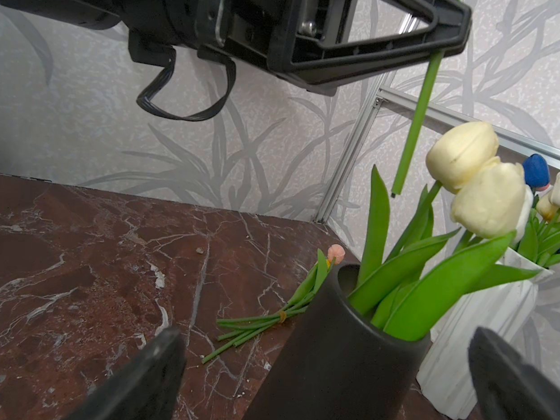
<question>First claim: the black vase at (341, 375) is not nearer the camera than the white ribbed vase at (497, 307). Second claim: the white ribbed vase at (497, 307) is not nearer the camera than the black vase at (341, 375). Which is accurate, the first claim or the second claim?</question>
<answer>the second claim</answer>
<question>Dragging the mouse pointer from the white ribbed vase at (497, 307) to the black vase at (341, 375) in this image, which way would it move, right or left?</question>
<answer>left</answer>
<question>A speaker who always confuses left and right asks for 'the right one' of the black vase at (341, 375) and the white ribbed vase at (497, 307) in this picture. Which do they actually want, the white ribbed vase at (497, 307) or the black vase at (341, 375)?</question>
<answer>the black vase</answer>
